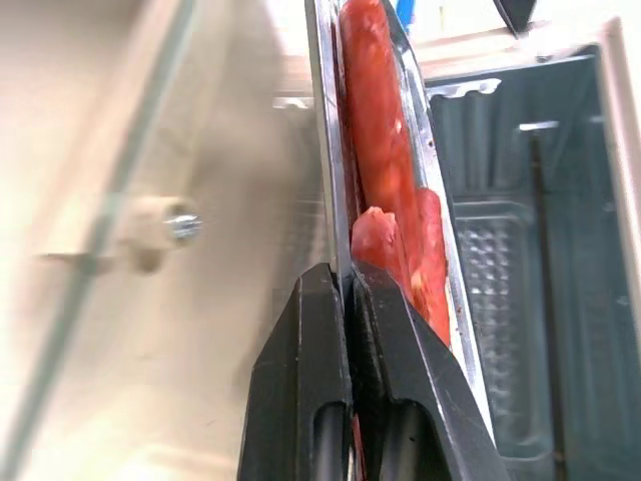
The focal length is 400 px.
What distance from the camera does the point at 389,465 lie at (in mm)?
61

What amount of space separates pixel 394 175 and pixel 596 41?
222mm

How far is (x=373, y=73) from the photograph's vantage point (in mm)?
115

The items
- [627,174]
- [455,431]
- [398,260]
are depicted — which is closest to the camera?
[455,431]

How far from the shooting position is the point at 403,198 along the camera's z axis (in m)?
0.11

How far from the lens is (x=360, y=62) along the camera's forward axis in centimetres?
11.7

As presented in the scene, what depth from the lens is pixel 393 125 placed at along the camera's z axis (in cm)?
11.3

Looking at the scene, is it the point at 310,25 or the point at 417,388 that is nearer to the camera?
the point at 417,388

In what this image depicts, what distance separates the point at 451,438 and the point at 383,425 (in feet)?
0.03

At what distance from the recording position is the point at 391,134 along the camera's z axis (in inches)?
4.42

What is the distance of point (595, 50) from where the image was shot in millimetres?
241

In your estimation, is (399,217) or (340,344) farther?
(399,217)

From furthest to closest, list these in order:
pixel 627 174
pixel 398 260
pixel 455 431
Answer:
pixel 627 174 > pixel 398 260 > pixel 455 431

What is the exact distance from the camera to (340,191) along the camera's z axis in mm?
97

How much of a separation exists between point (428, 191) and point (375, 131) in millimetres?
26

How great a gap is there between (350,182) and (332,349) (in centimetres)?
5.4

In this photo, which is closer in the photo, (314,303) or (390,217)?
(314,303)

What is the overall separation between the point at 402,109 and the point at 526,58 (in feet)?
0.71

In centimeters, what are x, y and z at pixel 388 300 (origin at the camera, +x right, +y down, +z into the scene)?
(1.3, 1.1, 7.2)

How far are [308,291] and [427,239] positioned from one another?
0.05 metres

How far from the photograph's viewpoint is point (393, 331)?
0.07 meters

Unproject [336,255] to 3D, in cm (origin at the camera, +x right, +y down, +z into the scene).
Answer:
(0.5, 0.3, 8.6)

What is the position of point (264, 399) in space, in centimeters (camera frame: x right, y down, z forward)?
(-0.8, 2.4, 6.0)
